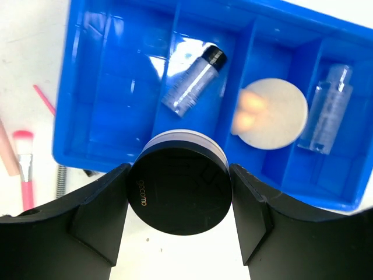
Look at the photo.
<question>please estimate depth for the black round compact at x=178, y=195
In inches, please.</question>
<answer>Depth: 5.0 inches.</answer>
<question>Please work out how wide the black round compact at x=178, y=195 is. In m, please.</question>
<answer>About 0.058 meters across.</answer>
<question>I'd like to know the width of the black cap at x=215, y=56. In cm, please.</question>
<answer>I'd put it at 2.7 centimeters.</answer>
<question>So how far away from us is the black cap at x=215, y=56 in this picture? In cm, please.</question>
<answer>Its depth is about 26.5 centimeters.</answer>
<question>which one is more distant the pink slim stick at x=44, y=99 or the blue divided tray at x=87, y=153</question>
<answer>The pink slim stick, I'd say.</answer>
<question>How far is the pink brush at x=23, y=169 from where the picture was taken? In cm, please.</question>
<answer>About 29.2 centimeters from the camera.</answer>
